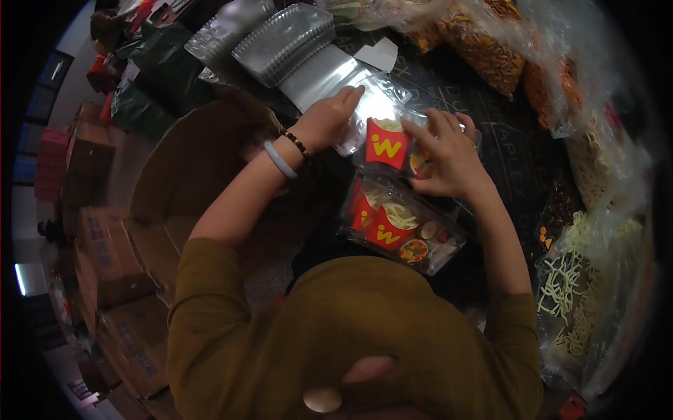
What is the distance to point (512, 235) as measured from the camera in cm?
24.4

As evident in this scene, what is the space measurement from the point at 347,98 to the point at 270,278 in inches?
39.08

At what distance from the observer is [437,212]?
0.366 metres

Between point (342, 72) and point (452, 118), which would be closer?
point (452, 118)

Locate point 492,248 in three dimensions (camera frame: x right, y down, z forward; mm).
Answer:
(223, 52, 257)

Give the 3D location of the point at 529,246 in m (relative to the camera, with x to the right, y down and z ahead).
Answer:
(0.415, 0.074, 0.332)

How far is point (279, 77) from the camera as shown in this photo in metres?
0.368

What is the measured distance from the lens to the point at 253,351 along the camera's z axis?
0.147 m

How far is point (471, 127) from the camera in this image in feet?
0.834

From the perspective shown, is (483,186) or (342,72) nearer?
(483,186)

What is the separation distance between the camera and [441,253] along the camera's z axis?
396mm

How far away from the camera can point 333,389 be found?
0.131m

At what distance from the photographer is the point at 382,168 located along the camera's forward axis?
382mm

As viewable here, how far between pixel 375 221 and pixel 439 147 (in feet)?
0.575

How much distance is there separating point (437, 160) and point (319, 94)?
0.261m

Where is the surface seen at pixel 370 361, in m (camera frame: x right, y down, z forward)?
(0.027, 0.138, 0.163)

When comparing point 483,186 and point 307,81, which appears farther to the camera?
point 307,81

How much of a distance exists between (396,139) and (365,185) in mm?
126

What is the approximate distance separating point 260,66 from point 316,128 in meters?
0.199

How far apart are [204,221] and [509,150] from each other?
577 mm

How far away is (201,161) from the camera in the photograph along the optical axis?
2.156ft
